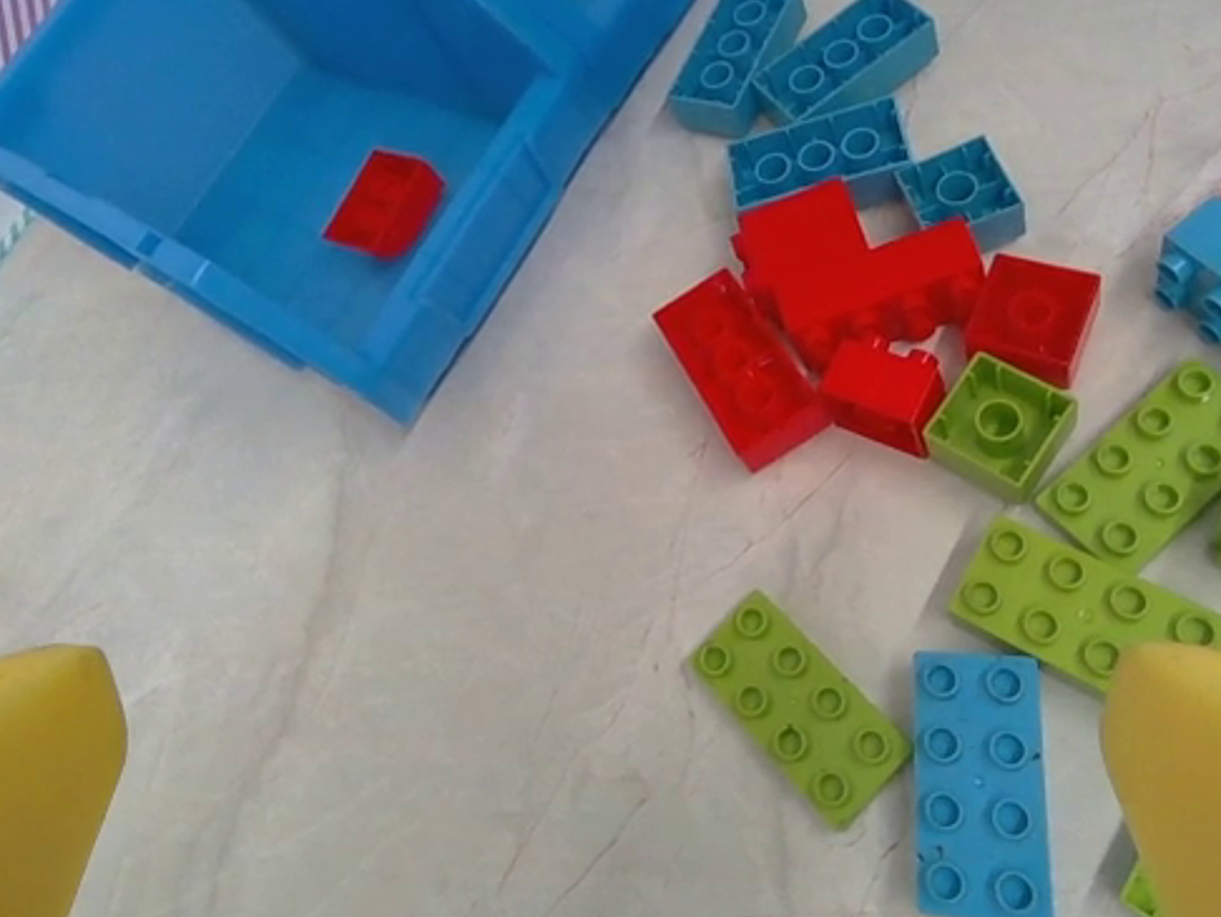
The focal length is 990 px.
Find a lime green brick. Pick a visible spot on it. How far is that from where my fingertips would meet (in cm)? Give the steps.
Where the fingertips would meet: pixel (612, 698), depth ≈ 9.3 cm
Lime green brick: pixel (802, 709), depth ≈ 28.4 cm
Ahead = object depth - fingertip depth = 28.4 - 9.3 = 19.1 cm
Right of the fingertips ≈ 5.7 cm
Down from the fingertips ≈ 7.6 cm
Total distance = sqrt(ahead^2 + right^2 + down^2) = sqrt(19.1^2 + 5.7^2 + 7.6^2) = 21.3 cm
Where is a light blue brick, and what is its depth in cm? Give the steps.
Pixel: (983, 790)
Opposite edges: (912, 789), (1045, 785)
Span in pixels = sqrt((1045 - 912)^2 + (789 - 785)^2) = 133 px
Actual span ≈ 3.2 cm
Depth = focal length * actual span / span in pixels = 990 * 3.2 / 133 = 23.8 cm
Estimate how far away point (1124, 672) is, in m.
0.092
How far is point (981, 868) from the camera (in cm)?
24.2
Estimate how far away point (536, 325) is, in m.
0.396
